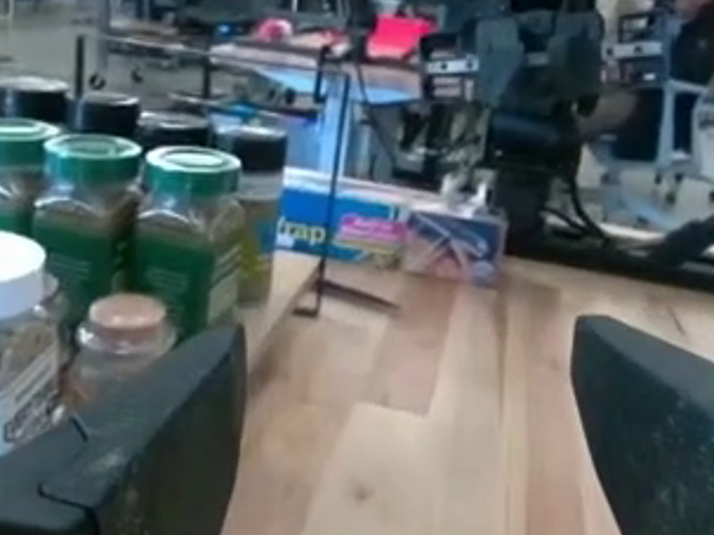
- depth of the spot at (649, 342) (inches): 3.7
- depth order the spot at (133, 307) vs the spot at (291, 182) - farther: spot at (291, 182)
- viewer distance to the spot at (78, 394) (inches): 12.1
- the spot at (566, 234) camera distance (inches): 31.2
- closer one (the spot at (455, 62), the spot at (227, 12)): spot at (455, 62)
- real distance the spot at (455, 62) to the spot at (78, 394) (inches): 16.0
- est. distance the spot at (133, 307) to the spot at (291, 182) (inches): 16.0
